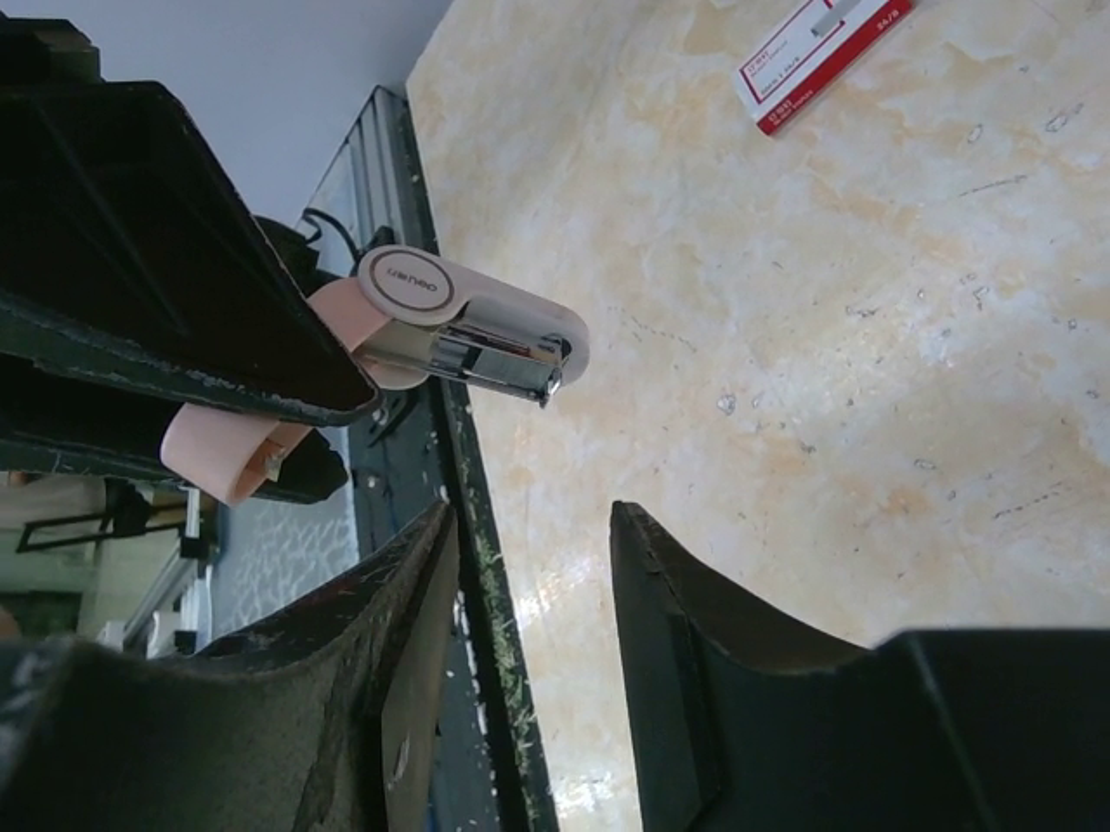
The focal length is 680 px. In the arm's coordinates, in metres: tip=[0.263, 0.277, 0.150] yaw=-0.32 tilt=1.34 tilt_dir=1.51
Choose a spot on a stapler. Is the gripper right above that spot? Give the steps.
Stapler: at (413, 316)
Where the gripper would land: (835, 571)
Gap right in the image ≈ -0.014 m
Gap up in the image ≈ 0.044 m
Image right, in the arm's axes = (cos(yaw), sin(yaw)) = (cos(-0.32), sin(-0.32)) = (0.949, -0.315)
Image up, in the arm's axes = (-sin(yaw), cos(yaw)) = (0.315, 0.949)
Move = gap right * image right + gap up * image up = -0.014 * (0.949, -0.315) + 0.044 * (0.315, 0.949) = (0.001, 0.046) m
New position = tip + move = (0.263, 0.277) + (0.001, 0.046) = (0.264, 0.323) m
Distance to move = sqrt(0.001^2 + 0.046^2) = 0.046 m
Lined up (within 0.02 m)? 0.046 >= 0.02, so no
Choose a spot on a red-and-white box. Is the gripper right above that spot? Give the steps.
Red-and-white box: at (810, 47)
Where the gripper would land: (835, 571)
Gap right in the image ≈ 0.031 m (as if seen from straight overhead; perspective puts the point's pixel left of the landing spot)
Gap up in the image ≈ 0.206 m
Image right, in the arm's axes = (cos(yaw), sin(yaw)) = (cos(-0.32), sin(-0.32)) = (0.949, -0.315)
Image up, in the arm's axes = (-sin(yaw), cos(yaw)) = (0.315, 0.949)
Move = gap right * image right + gap up * image up = 0.031 * (0.949, -0.315) + 0.206 * (0.315, 0.949) = (0.094, 0.186) m
New position = tip + move = (0.263, 0.277) + (0.094, 0.186) = (0.357, 0.463) m
Distance to move = sqrt(0.094^2 + 0.186^2) = 0.208 m
Lined up (within 0.02 m)? 0.208 >= 0.02, so no
